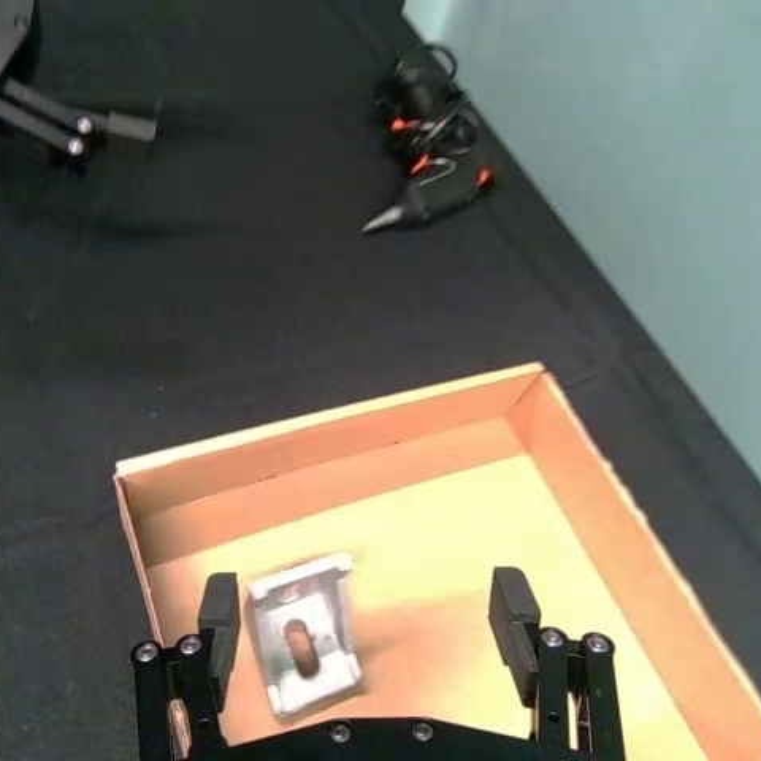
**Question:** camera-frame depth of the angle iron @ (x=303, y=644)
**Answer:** 22.6 cm

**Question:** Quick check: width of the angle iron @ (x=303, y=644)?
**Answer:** 3.5 cm

